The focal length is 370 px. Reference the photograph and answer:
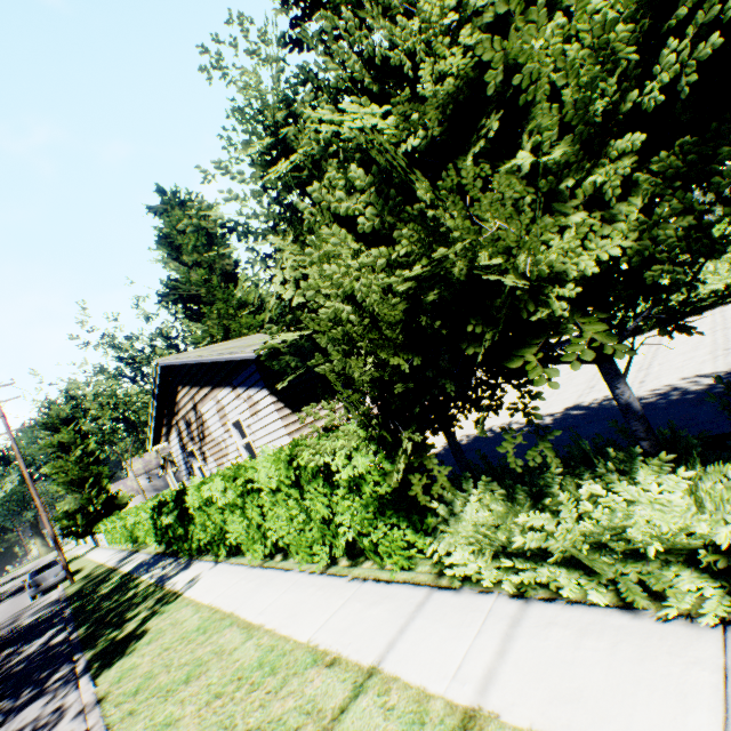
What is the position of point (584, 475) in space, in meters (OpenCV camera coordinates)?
(2.27, 1.14, 3.79)

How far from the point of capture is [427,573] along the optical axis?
473cm

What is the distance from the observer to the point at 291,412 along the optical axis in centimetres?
984

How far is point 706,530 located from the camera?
2.71m

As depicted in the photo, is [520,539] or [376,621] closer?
[520,539]

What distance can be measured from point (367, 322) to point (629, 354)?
2.58 metres

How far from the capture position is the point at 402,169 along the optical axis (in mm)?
3566

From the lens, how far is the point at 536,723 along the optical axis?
2.45 m

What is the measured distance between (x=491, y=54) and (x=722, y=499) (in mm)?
3288

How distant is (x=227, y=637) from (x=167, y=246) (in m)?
23.8

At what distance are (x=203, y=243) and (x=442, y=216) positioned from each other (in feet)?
10.8

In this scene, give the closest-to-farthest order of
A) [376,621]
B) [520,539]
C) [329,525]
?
[520,539] → [376,621] → [329,525]

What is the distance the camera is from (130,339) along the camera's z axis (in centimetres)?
3700

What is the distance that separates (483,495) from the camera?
4.16 metres

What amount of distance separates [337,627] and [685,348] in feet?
33.4

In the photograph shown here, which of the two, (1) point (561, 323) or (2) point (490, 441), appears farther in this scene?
(2) point (490, 441)

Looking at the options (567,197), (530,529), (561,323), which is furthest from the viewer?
(530,529)

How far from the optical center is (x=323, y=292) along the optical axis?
430 centimetres

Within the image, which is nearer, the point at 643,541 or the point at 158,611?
the point at 643,541

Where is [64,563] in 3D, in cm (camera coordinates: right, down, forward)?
(-1594, 1050, 1936)

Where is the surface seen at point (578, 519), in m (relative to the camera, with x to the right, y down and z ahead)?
(2.10, 1.51, 3.60)

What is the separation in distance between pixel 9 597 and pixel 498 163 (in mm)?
44929

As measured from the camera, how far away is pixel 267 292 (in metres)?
4.63
